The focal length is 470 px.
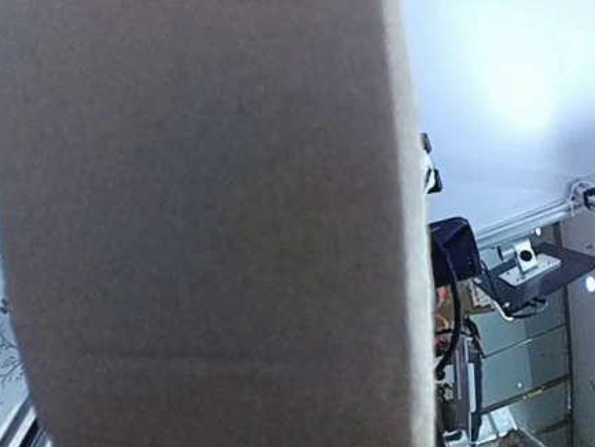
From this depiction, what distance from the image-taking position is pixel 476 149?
2.674ft

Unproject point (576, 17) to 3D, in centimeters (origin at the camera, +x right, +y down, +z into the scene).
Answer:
(51.9, -38.3, 70.8)

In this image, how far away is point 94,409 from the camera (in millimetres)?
67

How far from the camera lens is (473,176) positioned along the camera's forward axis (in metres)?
0.84

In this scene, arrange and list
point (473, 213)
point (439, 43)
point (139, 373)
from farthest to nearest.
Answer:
point (473, 213), point (439, 43), point (139, 373)

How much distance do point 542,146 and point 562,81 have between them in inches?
5.22

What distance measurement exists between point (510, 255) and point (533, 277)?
3.21 inches

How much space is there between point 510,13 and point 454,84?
6.74 inches

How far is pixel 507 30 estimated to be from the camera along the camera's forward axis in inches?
28.55

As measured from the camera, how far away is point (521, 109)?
78.3 cm

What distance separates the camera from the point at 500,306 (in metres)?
0.79

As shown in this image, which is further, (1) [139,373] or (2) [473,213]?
(2) [473,213]

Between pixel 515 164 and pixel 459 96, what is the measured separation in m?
0.18

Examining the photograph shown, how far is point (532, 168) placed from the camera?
832 millimetres

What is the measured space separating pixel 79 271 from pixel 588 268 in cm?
88.1

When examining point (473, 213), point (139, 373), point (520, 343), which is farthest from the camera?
point (520, 343)

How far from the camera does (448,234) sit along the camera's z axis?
41.5cm

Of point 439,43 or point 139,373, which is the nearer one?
point 139,373

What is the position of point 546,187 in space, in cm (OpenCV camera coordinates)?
(49.9, -7.1, 85.0)

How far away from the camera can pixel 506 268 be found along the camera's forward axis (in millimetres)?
917

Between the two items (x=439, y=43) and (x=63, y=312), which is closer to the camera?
(x=63, y=312)

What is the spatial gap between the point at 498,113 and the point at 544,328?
4838mm

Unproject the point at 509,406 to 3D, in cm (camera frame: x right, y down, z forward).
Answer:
(259.5, 224.4, 505.8)
